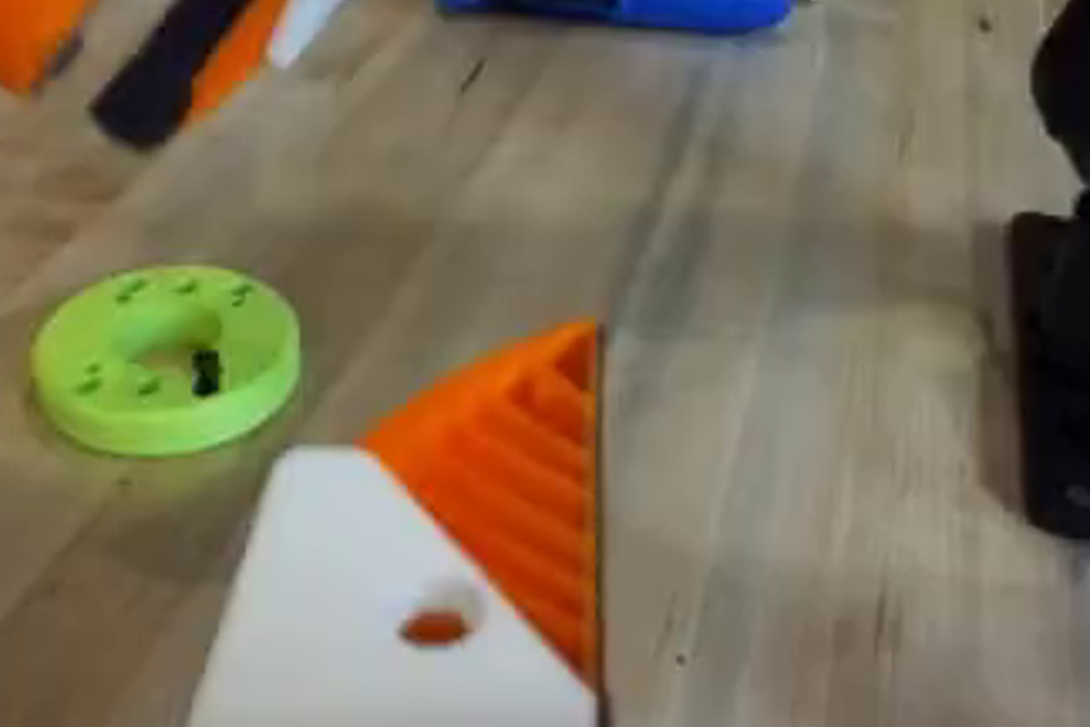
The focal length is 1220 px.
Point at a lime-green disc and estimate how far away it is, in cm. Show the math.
Position in the image: (166, 361)
Endpoints: (31, 361), (297, 361)
Apparent size = 297 - 31 = 266 px
Actual size ≈ 8.7 cm
Depth = focal length * actual size / apparent size = 1220 * 8.7 / 266 = 39.9 cm
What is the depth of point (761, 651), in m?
0.360
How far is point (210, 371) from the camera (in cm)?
41.1
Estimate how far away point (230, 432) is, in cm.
40.8
